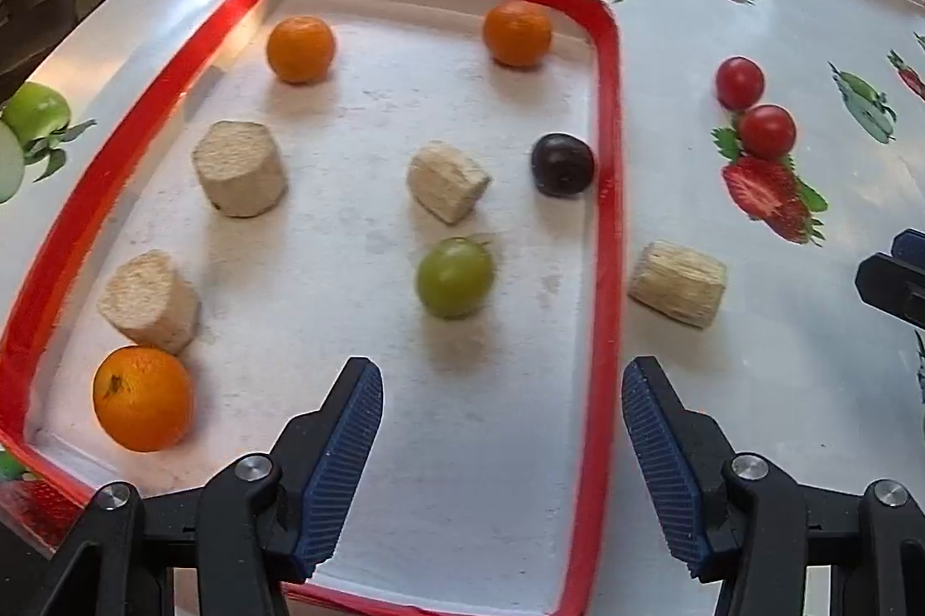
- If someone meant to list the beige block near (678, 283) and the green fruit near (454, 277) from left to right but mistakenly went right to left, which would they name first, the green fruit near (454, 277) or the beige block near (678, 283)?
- The beige block.
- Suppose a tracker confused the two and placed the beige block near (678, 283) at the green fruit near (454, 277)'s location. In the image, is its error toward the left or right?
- Left.
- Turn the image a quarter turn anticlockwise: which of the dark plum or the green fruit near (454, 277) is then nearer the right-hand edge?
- The green fruit.
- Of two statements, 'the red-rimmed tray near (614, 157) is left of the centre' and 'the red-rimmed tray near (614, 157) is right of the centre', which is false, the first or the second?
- The first.
